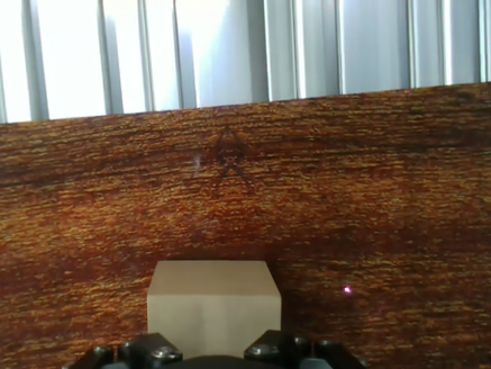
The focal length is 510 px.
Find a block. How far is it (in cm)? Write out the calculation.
Pixel: (212, 297)
Edges: (147, 309), (280, 309)
Size in pixels = 280 - 147 = 133 px
Actual size: about 4.8 cm
Distance = focal length * actual size / size in pixels = 510 * 4.8 / 133 = 18.4 cm
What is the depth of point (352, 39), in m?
0.276
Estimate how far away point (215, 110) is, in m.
0.275
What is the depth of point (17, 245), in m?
0.279
